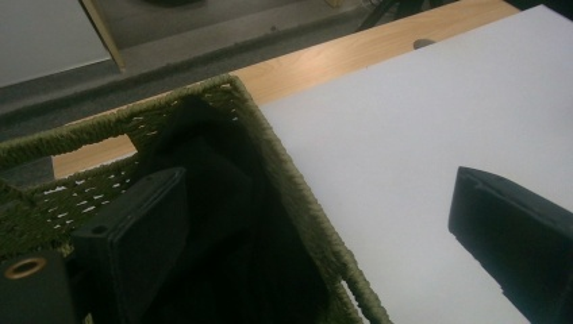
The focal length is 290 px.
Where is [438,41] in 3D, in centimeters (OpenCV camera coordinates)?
(25.3, -20.3, 48.7)

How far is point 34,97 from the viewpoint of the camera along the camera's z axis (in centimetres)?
114.5

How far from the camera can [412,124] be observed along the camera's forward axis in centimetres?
35.8

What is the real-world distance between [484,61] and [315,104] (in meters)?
0.276

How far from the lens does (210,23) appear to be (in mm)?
1512

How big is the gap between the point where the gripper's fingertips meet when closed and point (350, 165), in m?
0.216

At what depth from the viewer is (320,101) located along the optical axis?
374 millimetres

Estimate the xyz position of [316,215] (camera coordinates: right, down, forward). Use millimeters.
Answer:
(16, 29, 160)

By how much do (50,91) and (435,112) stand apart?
4.620 feet

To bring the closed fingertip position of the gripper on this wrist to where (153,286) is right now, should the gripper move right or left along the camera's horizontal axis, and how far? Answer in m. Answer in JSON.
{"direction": "left", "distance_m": 0.042}

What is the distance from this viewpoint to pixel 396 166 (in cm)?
32.3

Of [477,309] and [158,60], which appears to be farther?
[158,60]

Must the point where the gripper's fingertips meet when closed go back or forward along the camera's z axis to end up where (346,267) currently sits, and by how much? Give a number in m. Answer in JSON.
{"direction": "forward", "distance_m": 0.032}

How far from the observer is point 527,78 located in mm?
414

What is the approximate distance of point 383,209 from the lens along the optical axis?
293mm

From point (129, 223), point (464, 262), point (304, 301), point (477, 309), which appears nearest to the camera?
point (129, 223)

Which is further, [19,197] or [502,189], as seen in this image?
[19,197]

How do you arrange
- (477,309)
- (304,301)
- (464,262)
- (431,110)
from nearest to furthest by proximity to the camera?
(304,301)
(477,309)
(464,262)
(431,110)

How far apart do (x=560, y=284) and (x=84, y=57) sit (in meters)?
1.471

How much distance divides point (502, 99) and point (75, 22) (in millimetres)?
1321

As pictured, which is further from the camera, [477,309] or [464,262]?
[464,262]

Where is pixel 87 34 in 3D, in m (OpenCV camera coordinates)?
(-0.758, -0.486, 1.104)

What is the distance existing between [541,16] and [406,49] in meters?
0.261

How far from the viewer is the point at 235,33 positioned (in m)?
1.478

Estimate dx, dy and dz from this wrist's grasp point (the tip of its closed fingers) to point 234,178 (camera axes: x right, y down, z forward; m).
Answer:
(-0.042, 0.003, 0.070)

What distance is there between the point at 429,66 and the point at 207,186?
381mm

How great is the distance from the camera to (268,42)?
1.443m
